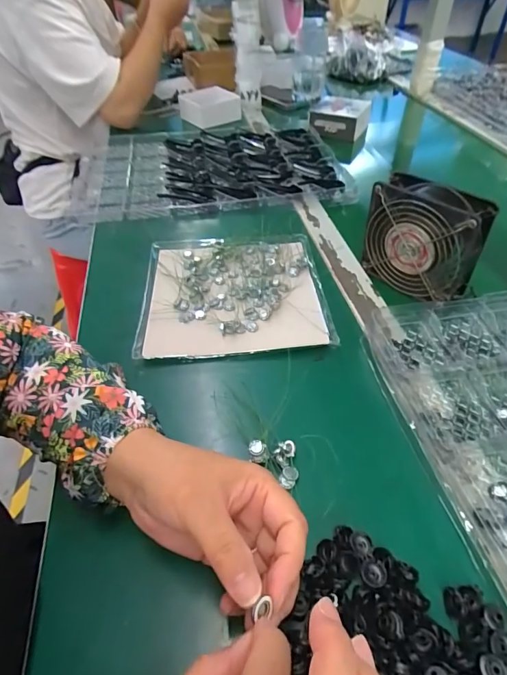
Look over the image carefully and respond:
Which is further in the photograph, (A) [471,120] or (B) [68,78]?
(A) [471,120]

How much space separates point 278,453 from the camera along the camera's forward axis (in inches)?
12.48

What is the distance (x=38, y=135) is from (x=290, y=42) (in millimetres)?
1104

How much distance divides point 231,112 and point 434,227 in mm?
673

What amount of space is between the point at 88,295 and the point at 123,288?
47mm

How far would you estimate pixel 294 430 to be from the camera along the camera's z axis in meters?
0.328

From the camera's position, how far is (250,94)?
0.942 m

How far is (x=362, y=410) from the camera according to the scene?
350 mm

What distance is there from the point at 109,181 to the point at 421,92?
93.1cm

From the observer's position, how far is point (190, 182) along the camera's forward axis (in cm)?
65.4

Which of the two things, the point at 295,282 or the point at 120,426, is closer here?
the point at 120,426

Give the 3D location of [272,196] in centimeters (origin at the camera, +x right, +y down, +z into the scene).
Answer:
(2.9, -22.0, 61.6)

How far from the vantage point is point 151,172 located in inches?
28.36

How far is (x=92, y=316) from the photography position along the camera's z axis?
46.2cm

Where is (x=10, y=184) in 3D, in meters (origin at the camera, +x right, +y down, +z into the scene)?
(-0.698, -0.440, 1.136)

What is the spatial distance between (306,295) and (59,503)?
30.6 cm

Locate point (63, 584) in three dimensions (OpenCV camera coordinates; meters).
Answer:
(-0.128, 0.166, 0.265)

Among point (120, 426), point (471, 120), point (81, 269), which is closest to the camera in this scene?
point (120, 426)

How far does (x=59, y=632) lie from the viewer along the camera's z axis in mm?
248

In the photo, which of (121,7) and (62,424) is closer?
(62,424)

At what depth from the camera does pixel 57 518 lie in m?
0.286

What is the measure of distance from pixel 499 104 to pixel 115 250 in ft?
3.043

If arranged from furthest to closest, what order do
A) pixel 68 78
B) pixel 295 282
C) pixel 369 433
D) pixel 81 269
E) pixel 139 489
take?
pixel 81 269 → pixel 68 78 → pixel 295 282 → pixel 369 433 → pixel 139 489
